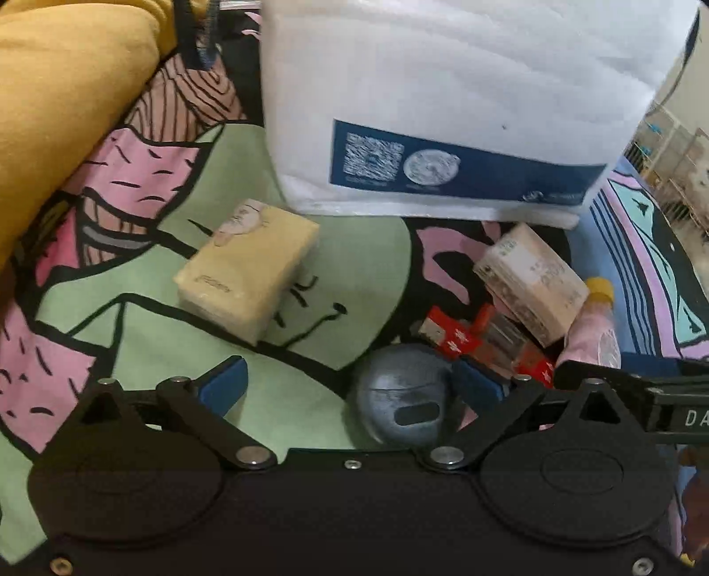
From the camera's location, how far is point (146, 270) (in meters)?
0.175

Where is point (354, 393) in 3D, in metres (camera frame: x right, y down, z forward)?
(0.001, 0.055, 0.154)

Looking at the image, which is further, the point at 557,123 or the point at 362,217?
the point at 362,217

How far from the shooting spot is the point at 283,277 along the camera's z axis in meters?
0.166

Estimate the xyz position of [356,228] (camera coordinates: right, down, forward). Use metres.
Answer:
(0.003, -0.034, 0.217)

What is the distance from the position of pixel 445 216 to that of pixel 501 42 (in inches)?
5.29

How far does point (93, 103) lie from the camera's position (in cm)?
17.8

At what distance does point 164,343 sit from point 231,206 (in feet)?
0.343

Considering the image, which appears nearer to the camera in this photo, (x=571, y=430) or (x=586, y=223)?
(x=571, y=430)

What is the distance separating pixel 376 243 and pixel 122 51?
0.299 m

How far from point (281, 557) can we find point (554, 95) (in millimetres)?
204

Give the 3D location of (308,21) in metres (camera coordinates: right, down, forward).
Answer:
(-0.021, -0.122, 0.120)

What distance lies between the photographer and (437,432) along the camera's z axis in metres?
0.137

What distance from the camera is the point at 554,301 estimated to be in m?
0.177

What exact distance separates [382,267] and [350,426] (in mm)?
96

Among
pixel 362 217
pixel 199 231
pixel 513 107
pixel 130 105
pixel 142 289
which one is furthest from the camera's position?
pixel 130 105

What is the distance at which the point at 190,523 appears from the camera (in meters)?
0.038

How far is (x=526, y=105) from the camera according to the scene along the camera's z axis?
5.42 inches

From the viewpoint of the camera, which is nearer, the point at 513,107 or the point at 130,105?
the point at 513,107

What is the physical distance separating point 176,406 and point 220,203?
0.564 feet

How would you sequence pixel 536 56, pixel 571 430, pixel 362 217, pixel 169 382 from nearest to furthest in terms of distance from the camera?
pixel 571 430 → pixel 169 382 → pixel 536 56 → pixel 362 217

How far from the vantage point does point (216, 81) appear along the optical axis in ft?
0.974

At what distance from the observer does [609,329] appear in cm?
17.2
